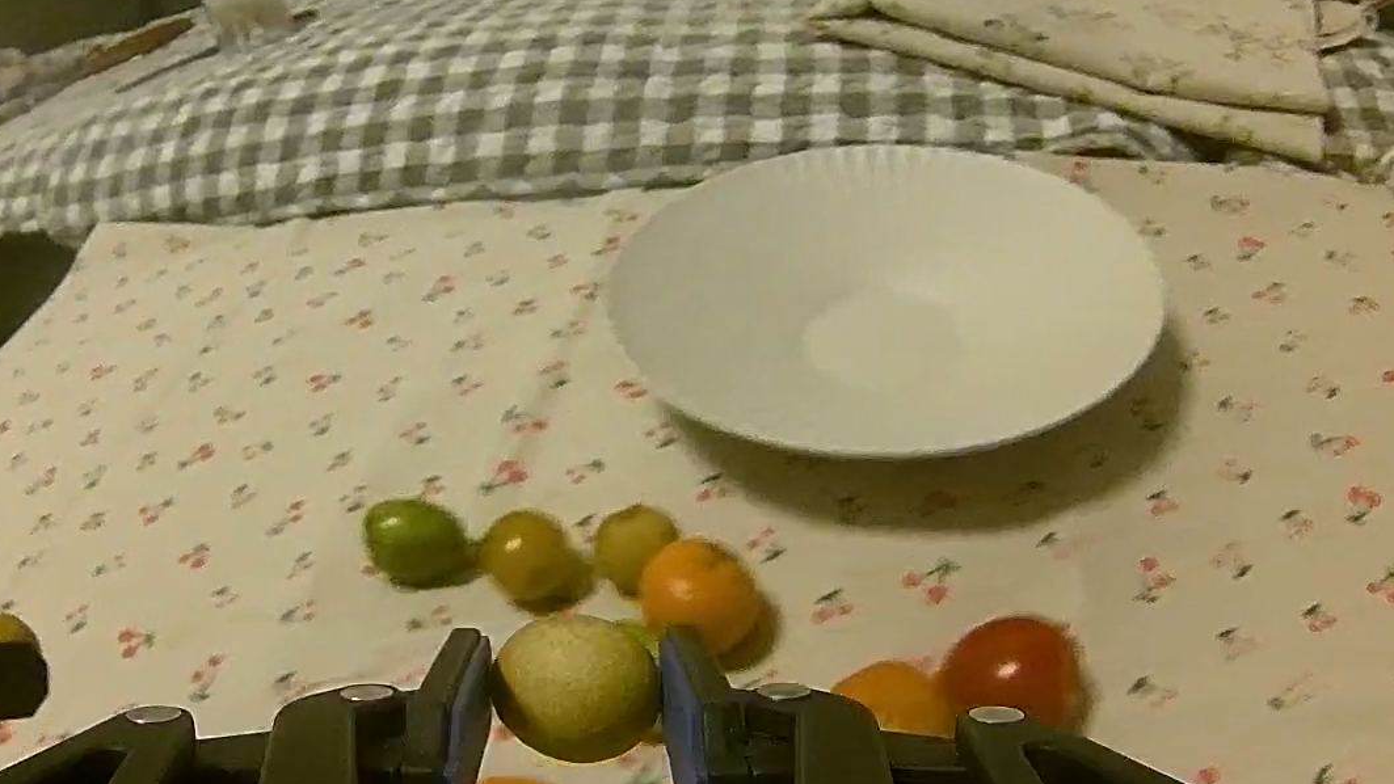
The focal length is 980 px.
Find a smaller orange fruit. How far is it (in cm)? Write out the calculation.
Location: (698, 588)
Edge pixels: (643, 569), (761, 619)
Size in pixels = sqrt((761 - 643)^2 + (619 - 569)^2) = 128 px
True size: about 3.7 cm
Distance from the camera = focal length * true size / size in pixels = 980 * 3.7 / 128 = 28.3 cm
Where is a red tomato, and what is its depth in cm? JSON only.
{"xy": [1019, 658], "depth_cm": 22.2}
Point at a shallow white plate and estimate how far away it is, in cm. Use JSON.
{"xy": [888, 304], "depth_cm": 39.3}
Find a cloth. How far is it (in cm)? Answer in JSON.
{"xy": [1179, 20], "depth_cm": 47.9}
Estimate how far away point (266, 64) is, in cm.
66.8
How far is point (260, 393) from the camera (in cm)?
44.7
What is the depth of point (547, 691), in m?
0.124
